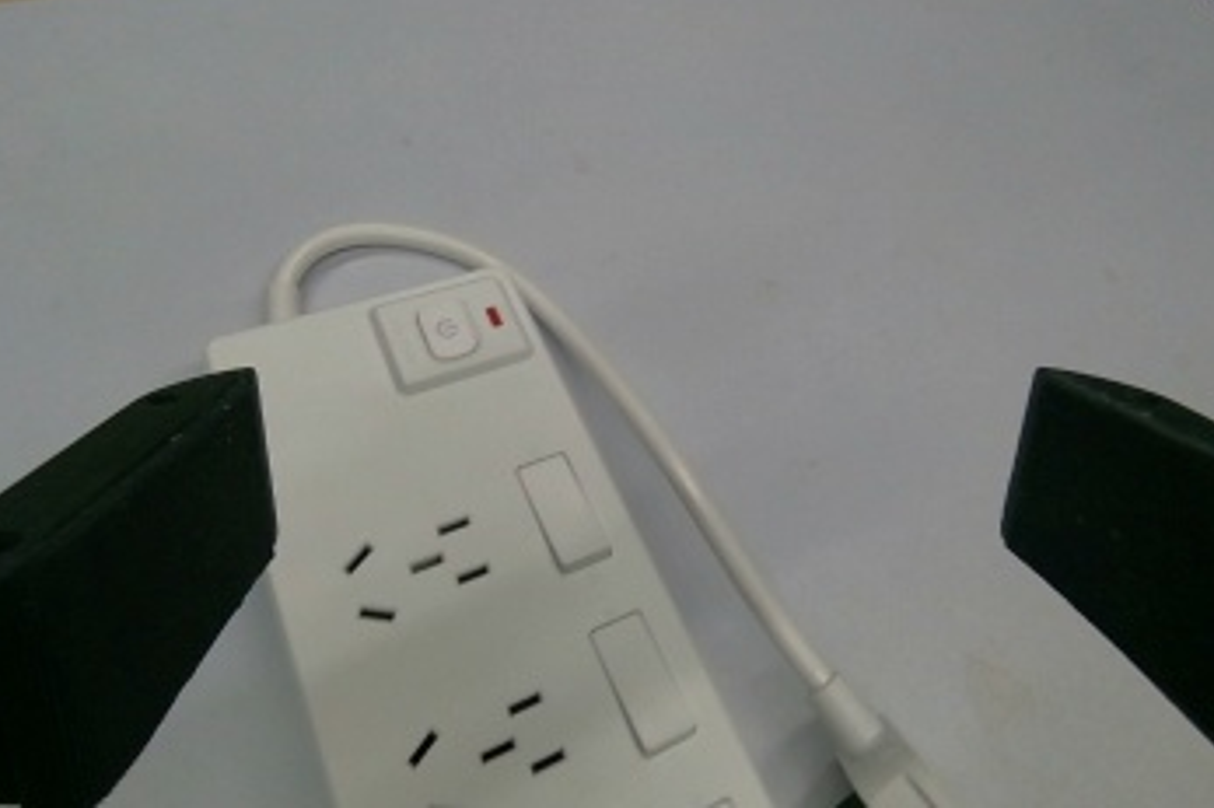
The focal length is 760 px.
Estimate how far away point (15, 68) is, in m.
0.255
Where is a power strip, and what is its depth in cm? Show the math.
Position in the image: (509, 687)
Edge pixels: (289, 632), (635, 531)
Size in the image = √((635 - 289)² + (632 - 531)²) = 360 px
True size ≈ 8.3 cm
Depth = focal length × true size / size in the image = 760 × 8.3 / 360 = 17.5 cm
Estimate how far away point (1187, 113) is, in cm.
36.9
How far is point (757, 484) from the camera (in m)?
0.229
